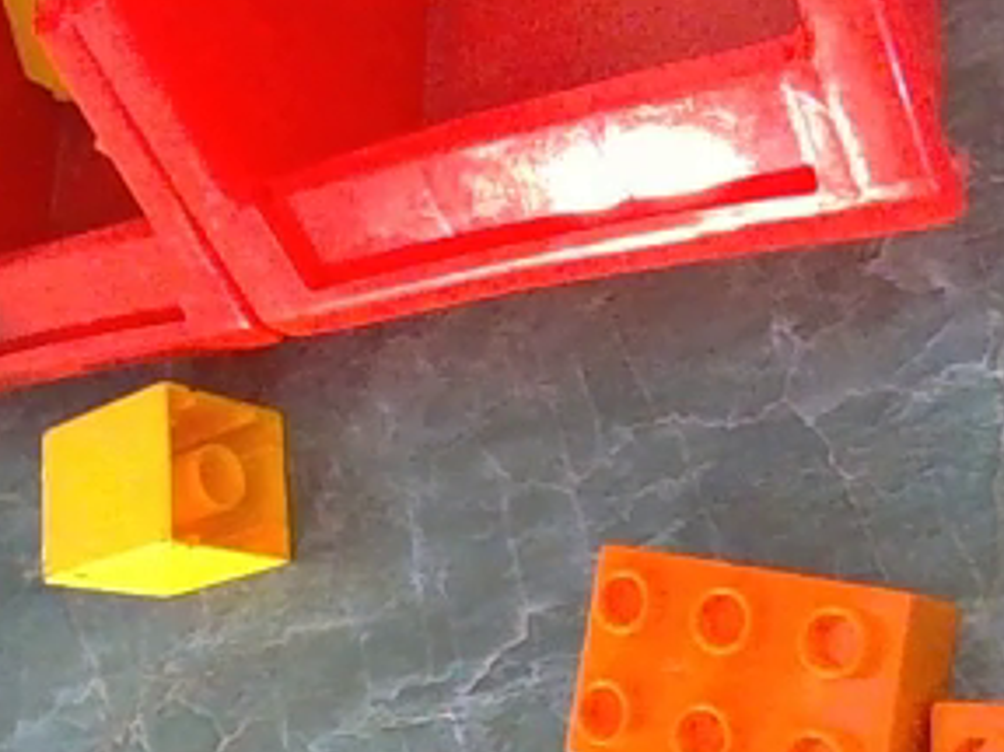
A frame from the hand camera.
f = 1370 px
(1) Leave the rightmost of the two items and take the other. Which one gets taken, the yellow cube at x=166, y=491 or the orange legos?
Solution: the yellow cube
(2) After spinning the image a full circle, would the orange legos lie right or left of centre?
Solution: right
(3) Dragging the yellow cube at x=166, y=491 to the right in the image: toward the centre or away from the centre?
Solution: toward the centre
